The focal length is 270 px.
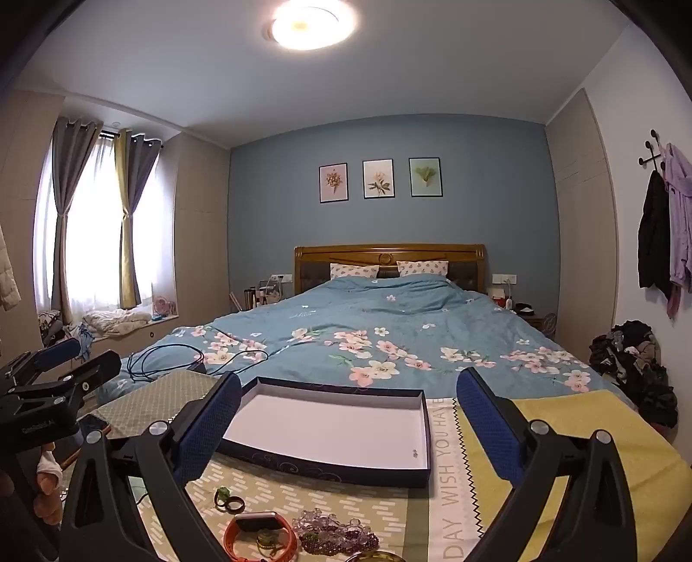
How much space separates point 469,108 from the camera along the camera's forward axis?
1.889 metres

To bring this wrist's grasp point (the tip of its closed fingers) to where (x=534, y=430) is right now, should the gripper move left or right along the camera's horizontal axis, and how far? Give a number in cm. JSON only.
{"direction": "right", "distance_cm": 5.4}

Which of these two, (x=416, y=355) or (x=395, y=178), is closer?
(x=416, y=355)

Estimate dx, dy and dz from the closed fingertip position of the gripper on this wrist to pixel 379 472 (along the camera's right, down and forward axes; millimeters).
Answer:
(31, 139, 99)

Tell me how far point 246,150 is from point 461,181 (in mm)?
2477

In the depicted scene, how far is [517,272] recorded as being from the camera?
2145mm

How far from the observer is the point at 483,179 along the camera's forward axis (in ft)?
6.885

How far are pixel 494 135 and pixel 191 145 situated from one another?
3147mm

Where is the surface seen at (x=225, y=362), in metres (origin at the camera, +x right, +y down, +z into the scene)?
(-0.429, 0.223, 0.845)

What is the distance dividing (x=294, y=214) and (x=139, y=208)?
1699mm

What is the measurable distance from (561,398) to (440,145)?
2.529m

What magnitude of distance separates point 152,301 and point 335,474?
2.878 metres

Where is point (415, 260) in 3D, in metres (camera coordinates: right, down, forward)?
(0.605, -0.349, 2.291)

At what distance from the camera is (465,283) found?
2.163 metres

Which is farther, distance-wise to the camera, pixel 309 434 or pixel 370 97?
pixel 370 97

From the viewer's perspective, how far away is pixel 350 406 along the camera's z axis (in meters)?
0.416

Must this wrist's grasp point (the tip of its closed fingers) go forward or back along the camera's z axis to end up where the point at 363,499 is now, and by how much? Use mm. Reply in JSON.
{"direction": "forward", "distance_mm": 93}

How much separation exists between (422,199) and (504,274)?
3.439ft

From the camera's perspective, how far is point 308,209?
2.608m

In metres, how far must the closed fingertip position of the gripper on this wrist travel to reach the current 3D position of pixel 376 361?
0.641

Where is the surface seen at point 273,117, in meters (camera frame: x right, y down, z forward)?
(-0.749, -1.848, 2.170)

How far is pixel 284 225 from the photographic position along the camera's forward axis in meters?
2.705

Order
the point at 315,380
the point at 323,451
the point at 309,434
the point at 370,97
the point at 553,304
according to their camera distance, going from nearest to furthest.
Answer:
the point at 323,451
the point at 309,434
the point at 315,380
the point at 370,97
the point at 553,304

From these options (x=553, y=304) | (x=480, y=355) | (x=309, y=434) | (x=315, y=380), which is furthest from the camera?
(x=553, y=304)

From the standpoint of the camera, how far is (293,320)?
1.236 meters

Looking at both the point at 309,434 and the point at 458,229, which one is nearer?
the point at 309,434

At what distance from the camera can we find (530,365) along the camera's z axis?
68.4 cm
